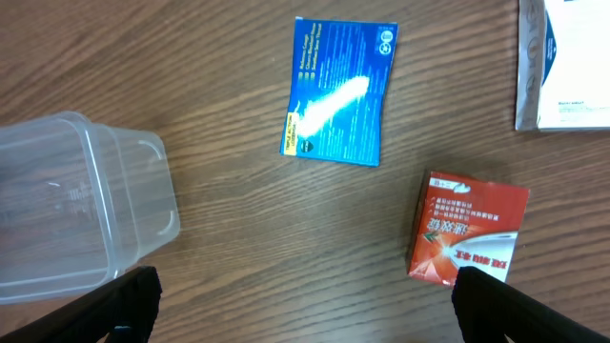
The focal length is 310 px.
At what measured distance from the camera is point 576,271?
0.808 feet

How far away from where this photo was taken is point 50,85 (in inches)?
13.36

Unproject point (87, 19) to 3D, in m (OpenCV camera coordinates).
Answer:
(-0.227, -0.159, 0.324)

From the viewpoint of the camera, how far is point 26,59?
34.3 centimetres

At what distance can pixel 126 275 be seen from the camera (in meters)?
0.082

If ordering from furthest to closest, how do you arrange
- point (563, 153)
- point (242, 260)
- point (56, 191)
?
point (56, 191), point (242, 260), point (563, 153)

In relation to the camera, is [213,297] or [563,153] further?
[213,297]

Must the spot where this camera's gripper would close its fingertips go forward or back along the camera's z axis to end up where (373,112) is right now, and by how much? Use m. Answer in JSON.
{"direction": "forward", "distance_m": 0.145}

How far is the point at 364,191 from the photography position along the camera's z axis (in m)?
0.277

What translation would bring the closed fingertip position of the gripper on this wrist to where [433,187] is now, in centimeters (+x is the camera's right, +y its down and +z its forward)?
(10.0, -2.2, 14.0)

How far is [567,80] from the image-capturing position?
0.207 m

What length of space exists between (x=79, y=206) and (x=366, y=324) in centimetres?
33.0

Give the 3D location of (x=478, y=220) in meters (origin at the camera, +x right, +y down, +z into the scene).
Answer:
(0.132, 0.038, 0.230)

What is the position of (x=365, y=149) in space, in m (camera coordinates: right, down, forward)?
(0.050, -0.017, 0.245)

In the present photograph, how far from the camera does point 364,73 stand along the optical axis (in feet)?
0.786

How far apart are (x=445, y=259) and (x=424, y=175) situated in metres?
0.070

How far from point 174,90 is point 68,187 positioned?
17.2 centimetres

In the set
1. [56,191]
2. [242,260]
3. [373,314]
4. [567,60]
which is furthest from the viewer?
[56,191]

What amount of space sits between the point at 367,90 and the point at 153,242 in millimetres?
217

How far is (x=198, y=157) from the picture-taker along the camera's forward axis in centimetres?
30.8

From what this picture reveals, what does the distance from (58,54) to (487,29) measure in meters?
0.425

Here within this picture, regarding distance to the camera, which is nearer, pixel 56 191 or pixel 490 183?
pixel 490 183

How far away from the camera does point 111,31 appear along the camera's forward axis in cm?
31.9

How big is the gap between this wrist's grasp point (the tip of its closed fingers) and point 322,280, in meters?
0.209

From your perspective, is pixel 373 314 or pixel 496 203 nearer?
pixel 496 203

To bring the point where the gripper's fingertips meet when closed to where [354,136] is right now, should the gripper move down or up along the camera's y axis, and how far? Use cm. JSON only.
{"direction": "up", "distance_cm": 6.1}

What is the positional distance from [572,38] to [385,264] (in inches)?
8.49
